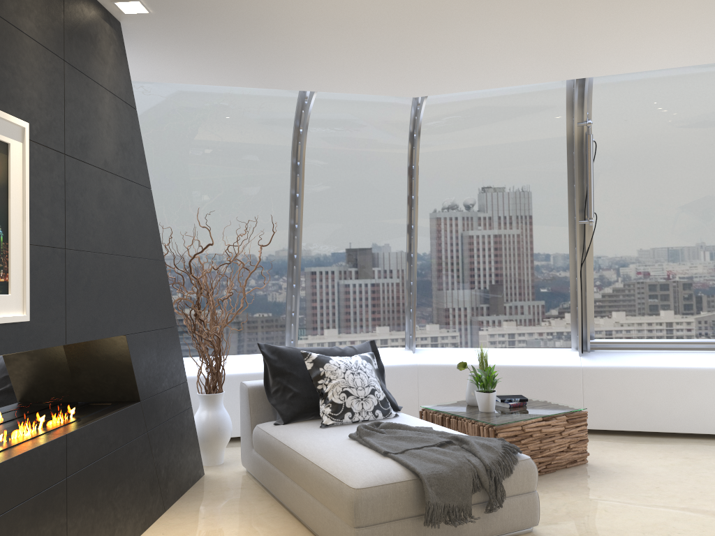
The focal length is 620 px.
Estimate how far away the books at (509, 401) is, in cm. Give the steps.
Edge pixels: (495, 401), (527, 401)
Real size ~ 25.9 cm
Size in the image = 527 - 495 = 32 px
Distance = focal length * real size / size in the image = 620 * 25.9 / 32 = 501.8 cm
